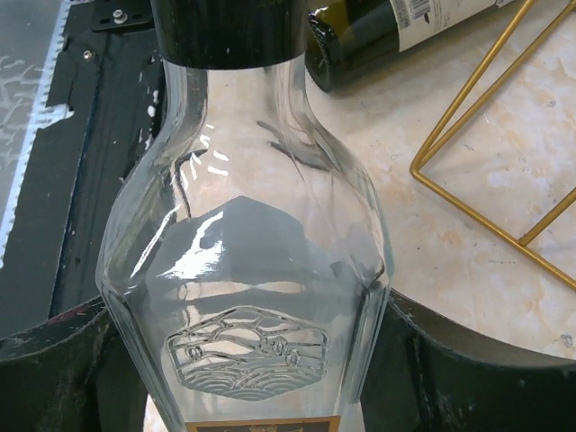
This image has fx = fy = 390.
[request] What distance separates the spot at pixel column 375, row 35 from the camera in centimetres?
[reply] 26.8 cm.
[request] From where this photo was taken, how far away is the spot at pixel column 400, row 337 in centimetres?
[reply] 9.1 cm.
[request] Give the depth of the spot at pixel column 133, row 76 relative to the camera. Use centimetres.
[reply] 35.8 cm.
